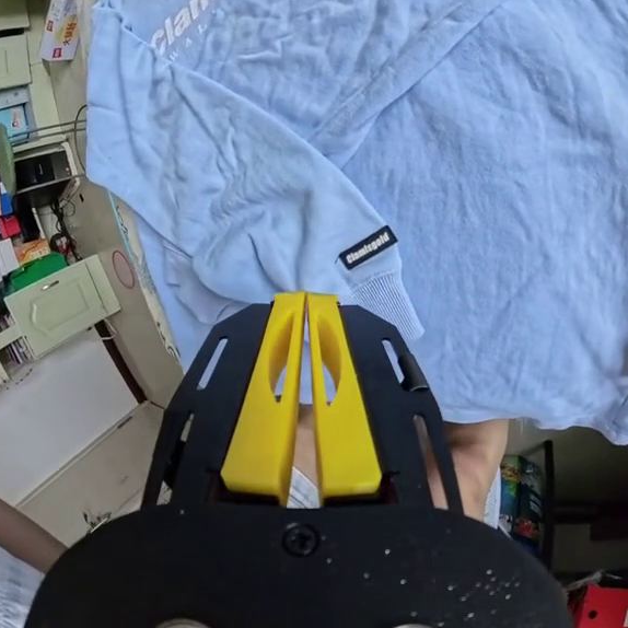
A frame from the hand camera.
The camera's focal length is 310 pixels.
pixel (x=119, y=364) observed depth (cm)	272.2
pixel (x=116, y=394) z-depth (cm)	278.3
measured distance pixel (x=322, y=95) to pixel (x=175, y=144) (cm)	20.9
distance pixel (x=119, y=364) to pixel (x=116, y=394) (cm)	35.9
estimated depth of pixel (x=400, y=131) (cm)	22.4
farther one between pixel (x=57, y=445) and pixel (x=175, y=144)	pixel (x=57, y=445)
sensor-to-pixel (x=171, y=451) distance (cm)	6.6
